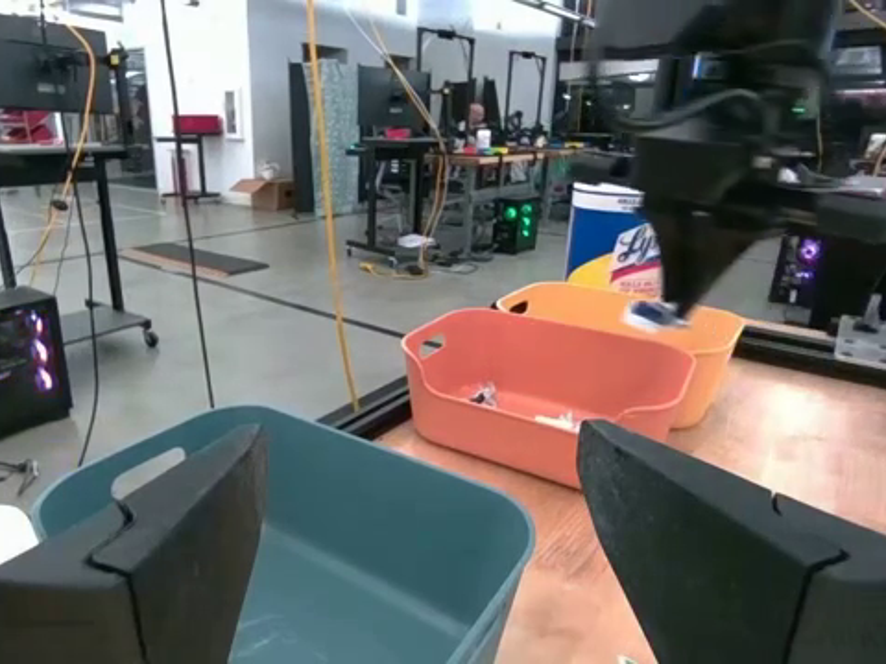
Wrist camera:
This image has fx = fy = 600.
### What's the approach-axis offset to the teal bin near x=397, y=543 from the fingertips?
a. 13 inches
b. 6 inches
b

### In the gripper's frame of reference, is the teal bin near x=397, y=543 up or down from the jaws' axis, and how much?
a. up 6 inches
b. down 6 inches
b

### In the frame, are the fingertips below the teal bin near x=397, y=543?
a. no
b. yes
a

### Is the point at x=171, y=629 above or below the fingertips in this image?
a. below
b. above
a

